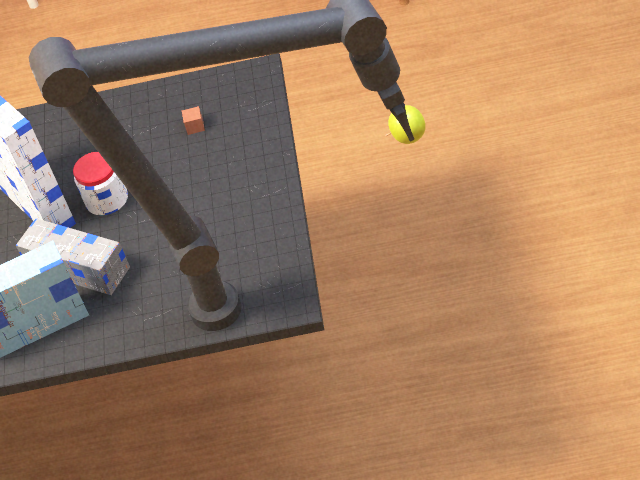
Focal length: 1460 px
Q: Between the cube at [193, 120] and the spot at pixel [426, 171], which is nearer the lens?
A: The cube at [193, 120].
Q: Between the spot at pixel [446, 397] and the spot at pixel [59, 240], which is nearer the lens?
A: The spot at pixel [59, 240].
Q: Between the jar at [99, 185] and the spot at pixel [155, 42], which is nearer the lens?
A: The spot at pixel [155, 42].
